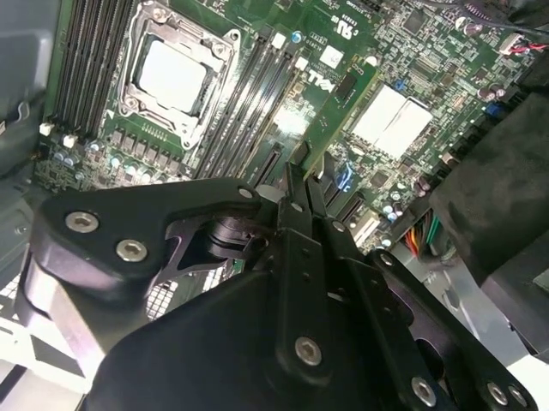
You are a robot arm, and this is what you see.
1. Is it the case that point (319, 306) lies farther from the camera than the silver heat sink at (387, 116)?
no
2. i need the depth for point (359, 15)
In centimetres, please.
approximately 22.5 centimetres
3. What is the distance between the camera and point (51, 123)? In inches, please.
approximately 10.8 inches
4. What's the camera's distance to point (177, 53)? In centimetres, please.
approximately 24.2 centimetres
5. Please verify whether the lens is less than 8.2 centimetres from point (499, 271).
no
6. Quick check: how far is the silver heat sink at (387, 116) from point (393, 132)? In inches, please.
approximately 0.5 inches
